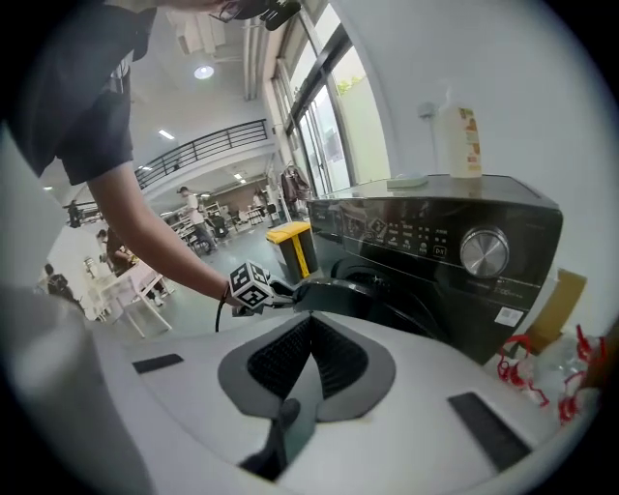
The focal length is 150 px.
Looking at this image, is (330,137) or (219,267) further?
(219,267)

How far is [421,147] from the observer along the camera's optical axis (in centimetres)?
73.6

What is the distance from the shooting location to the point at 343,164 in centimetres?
210.9

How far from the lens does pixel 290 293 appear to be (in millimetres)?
433

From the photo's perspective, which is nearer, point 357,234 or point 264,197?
point 357,234

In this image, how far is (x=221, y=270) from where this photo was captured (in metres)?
2.348

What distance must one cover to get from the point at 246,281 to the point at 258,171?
601.2cm

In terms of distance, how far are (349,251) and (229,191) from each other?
19.928ft

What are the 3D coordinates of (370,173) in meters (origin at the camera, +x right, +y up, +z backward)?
(0.734, 0.834, -1.669)

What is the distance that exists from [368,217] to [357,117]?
6.239 feet

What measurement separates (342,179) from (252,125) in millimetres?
4586

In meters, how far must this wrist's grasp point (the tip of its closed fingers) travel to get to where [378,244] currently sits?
0.230

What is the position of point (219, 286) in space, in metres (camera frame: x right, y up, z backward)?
(-0.217, -0.109, -0.299)

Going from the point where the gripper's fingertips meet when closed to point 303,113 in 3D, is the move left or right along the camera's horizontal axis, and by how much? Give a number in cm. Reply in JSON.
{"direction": "left", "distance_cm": 18.7}

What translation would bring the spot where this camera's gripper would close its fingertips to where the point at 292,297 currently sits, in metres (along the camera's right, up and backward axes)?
(-0.050, -0.114, -0.302)

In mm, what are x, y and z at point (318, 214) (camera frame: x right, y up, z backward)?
(20, 83, -460)

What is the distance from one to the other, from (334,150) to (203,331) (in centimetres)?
299.2

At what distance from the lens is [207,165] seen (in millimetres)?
4070

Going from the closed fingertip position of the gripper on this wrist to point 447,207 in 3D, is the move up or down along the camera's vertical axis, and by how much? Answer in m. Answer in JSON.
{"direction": "up", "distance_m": 0.097}

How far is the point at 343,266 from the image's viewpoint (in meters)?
0.452

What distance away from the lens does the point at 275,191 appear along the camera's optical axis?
536.1 cm

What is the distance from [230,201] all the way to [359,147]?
5.229m

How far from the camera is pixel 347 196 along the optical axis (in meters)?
0.339

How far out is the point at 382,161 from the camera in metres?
1.415

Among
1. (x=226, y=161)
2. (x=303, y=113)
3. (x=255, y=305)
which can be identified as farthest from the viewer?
(x=226, y=161)

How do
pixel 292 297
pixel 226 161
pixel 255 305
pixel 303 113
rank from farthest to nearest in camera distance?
1. pixel 226 161
2. pixel 303 113
3. pixel 292 297
4. pixel 255 305

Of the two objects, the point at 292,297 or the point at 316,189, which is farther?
the point at 316,189
